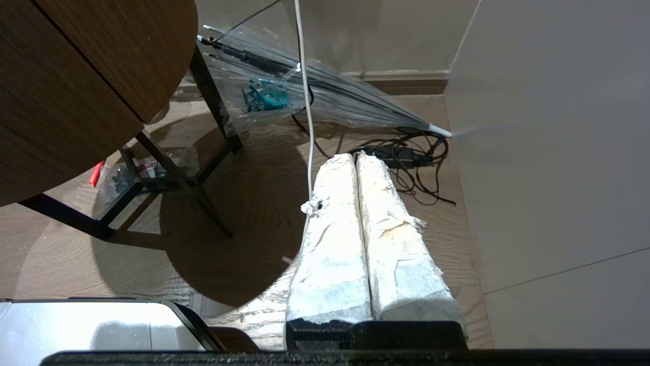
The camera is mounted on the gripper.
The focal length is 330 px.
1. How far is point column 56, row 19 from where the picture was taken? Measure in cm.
21.6
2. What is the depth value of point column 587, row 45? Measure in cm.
37.2
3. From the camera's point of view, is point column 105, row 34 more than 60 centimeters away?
no
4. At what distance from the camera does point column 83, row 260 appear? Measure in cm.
72.0
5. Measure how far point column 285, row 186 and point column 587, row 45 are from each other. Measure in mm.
597
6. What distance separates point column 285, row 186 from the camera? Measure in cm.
78.2
